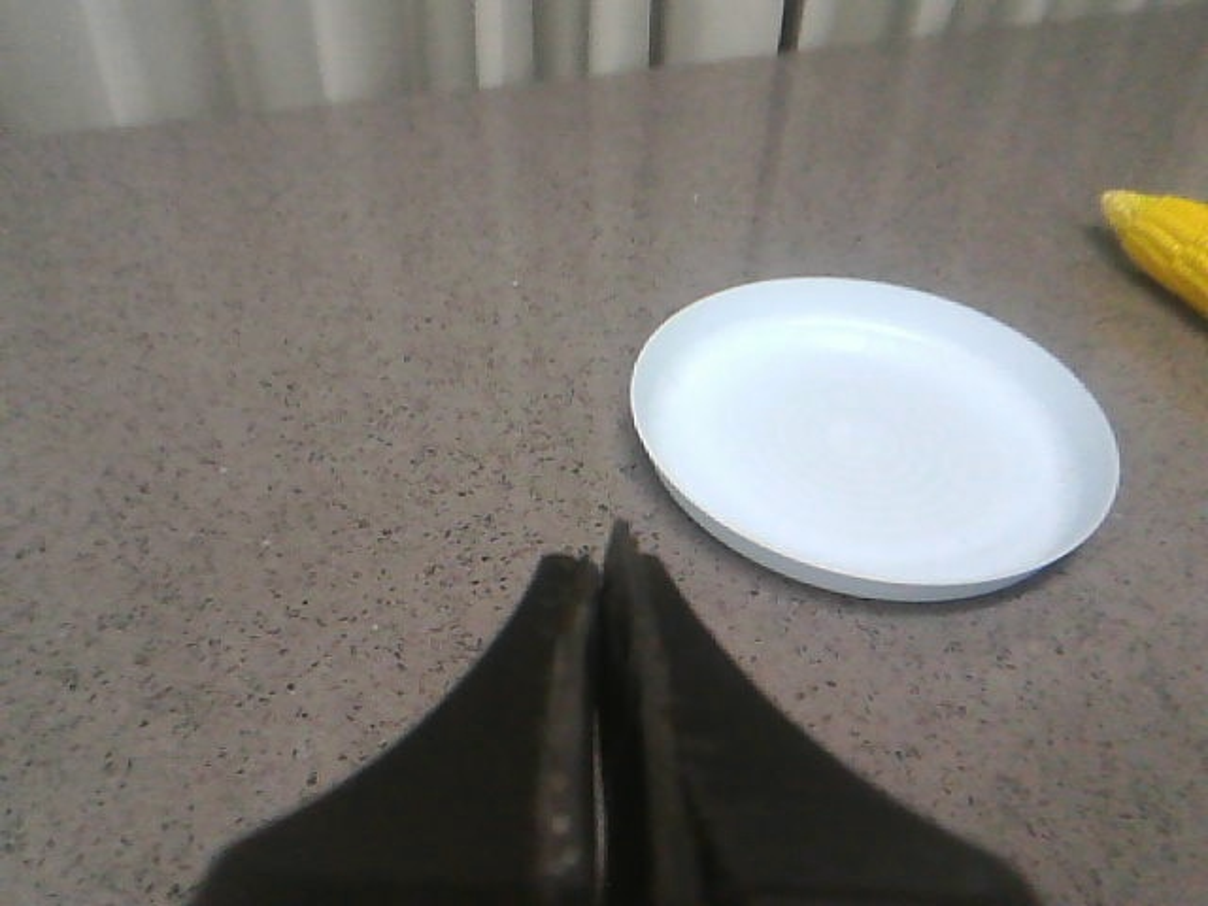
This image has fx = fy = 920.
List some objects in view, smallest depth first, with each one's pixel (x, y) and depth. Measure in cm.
white plate: [859, 438]; 37.3 cm
yellow corn: [1165, 236]; 45.8 cm

